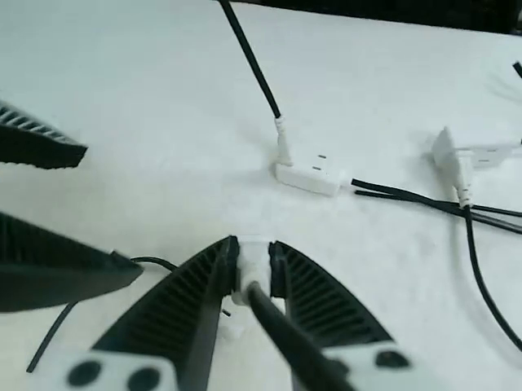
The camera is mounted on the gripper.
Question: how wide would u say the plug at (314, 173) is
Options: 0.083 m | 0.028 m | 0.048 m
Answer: 0.028 m

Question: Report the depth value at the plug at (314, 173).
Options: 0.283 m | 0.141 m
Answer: 0.283 m

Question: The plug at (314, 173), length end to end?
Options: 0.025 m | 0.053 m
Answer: 0.053 m

